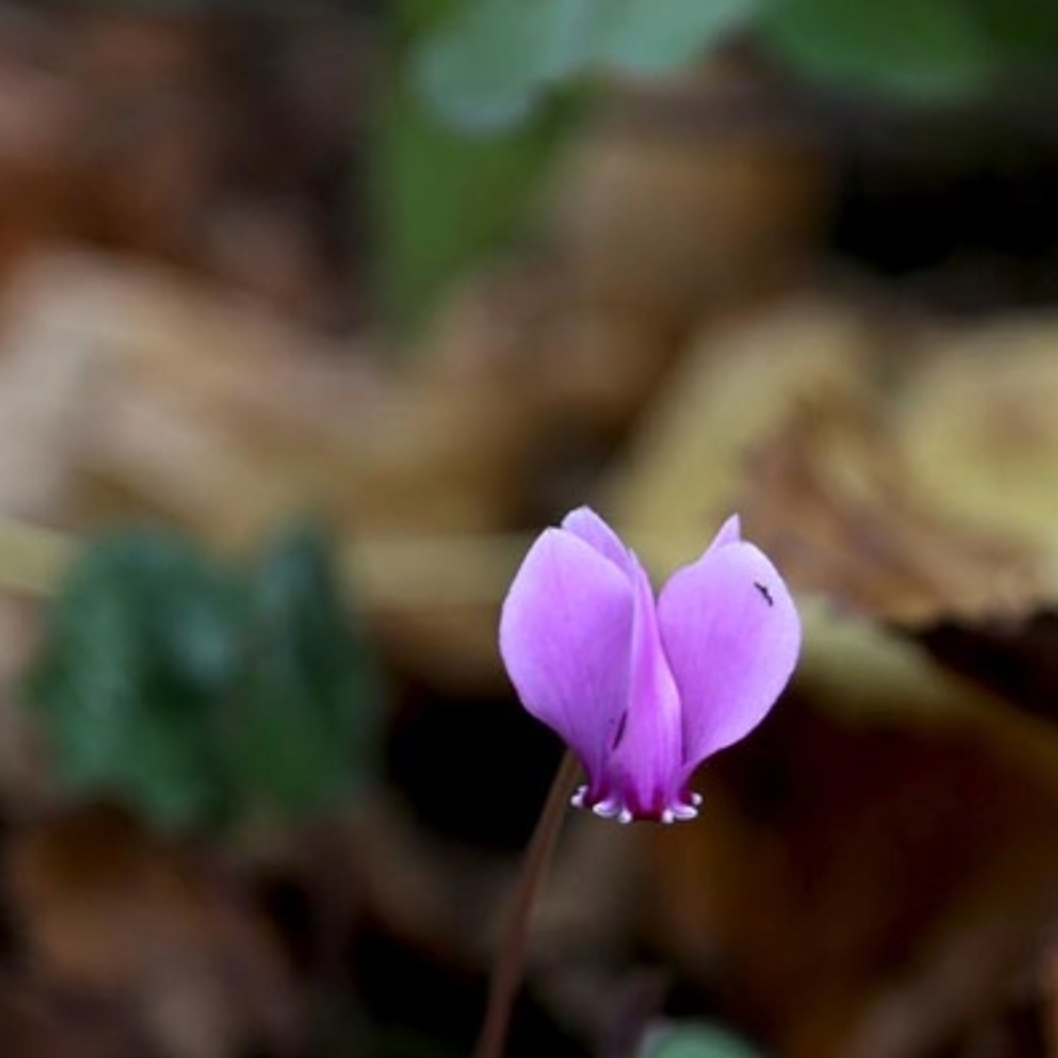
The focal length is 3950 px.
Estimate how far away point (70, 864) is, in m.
0.41
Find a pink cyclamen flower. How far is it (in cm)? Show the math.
Position in the image: (647, 658)
Opposite edges: (506, 610), (773, 701)
Span in pixels = √((773 - 506)² + (701 - 610)²) = 282 px
Physical span ≈ 1.9 cm
Depth = focal length × physical span / span in pixels = 3950 × 1.9 / 282 = 26.6 cm
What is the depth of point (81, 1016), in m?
0.39
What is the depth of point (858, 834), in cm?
41.7
